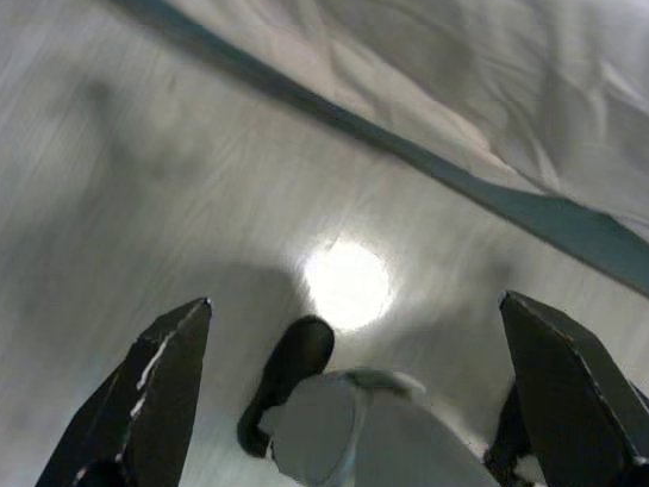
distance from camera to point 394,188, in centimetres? approx. 66.6 centimetres
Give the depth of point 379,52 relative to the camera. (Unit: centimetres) approx. 34.8 centimetres
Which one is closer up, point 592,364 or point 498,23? point 592,364
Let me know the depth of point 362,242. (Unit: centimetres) approx. 66.6 centimetres
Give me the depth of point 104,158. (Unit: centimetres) approx. 60.4 centimetres
